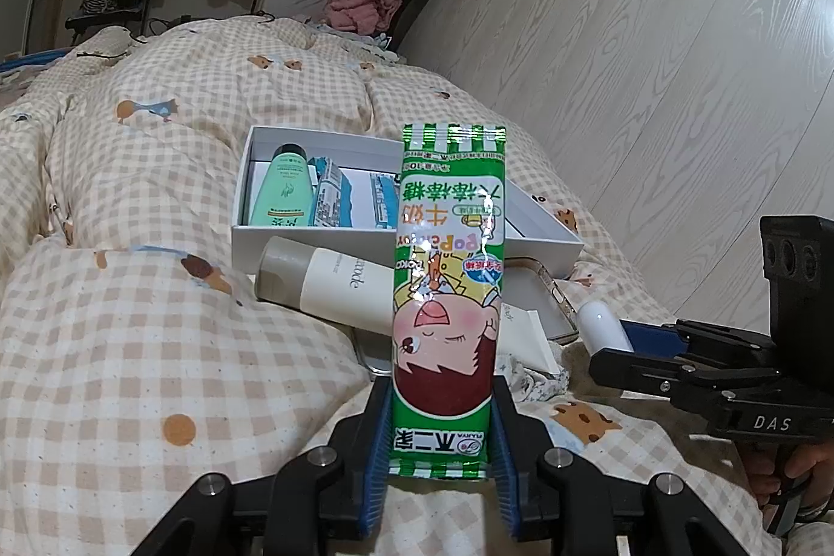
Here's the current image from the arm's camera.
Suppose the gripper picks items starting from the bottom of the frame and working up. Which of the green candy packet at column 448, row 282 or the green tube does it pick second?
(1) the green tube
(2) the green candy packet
(1)
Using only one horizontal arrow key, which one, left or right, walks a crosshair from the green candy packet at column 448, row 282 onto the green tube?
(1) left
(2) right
(1)
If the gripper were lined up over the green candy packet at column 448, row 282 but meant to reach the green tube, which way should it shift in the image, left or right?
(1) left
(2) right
(1)
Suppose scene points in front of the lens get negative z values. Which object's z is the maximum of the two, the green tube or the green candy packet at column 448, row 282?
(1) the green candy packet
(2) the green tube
(1)
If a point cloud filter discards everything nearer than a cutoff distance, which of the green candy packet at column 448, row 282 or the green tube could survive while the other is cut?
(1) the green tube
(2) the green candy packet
(1)
